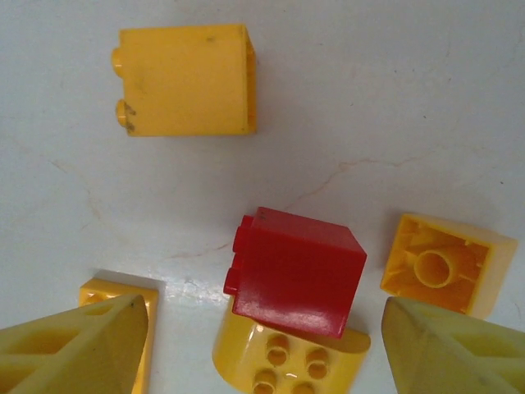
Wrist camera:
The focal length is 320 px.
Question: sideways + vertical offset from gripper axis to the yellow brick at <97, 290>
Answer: left 72 millimetres; down 25 millimetres

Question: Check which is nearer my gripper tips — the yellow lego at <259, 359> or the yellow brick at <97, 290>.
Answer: the yellow lego

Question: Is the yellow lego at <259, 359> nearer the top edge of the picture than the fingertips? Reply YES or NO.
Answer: NO

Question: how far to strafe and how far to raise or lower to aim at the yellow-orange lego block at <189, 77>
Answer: left 23 millimetres; up 61 millimetres

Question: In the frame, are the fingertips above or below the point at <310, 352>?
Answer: above

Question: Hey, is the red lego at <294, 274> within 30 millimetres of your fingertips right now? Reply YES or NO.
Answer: YES

